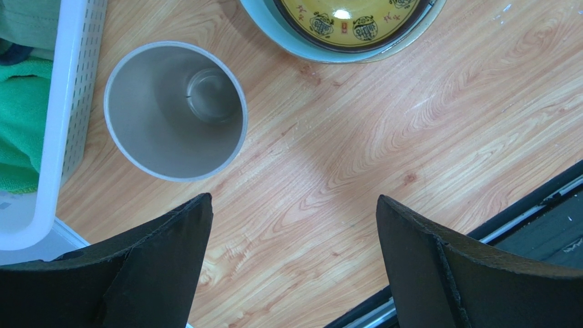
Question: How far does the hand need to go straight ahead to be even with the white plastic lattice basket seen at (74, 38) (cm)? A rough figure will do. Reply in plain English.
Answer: Roughly 10 centimeters.

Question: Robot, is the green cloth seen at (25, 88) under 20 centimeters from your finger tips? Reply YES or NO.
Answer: NO

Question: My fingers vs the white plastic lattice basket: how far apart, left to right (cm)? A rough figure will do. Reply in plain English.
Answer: 14 centimeters left or so.

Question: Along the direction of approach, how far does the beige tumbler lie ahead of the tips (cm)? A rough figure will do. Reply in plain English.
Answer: Something like 14 centimeters.

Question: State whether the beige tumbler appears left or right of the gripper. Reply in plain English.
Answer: Pretty sure it's left.

